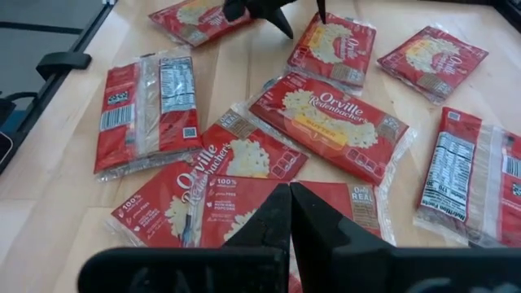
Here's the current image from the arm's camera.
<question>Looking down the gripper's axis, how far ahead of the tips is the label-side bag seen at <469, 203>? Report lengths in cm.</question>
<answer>12.1 cm from the fingertips.</answer>
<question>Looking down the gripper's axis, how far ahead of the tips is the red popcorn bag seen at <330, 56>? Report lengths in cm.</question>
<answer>29.1 cm from the fingertips.</answer>
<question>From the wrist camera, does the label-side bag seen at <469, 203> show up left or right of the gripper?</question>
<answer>The label-side bag seen at <469, 203>? right.</answer>
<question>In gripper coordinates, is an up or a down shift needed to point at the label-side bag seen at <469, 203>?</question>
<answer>In the tool frame, pointing straight at the label-side bag seen at <469, 203> requires the gripper to move down.</answer>
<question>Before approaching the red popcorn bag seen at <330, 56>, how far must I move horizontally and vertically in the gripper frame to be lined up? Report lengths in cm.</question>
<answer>Move the gripper 8.4 cm right and 4.6 cm up.</answer>
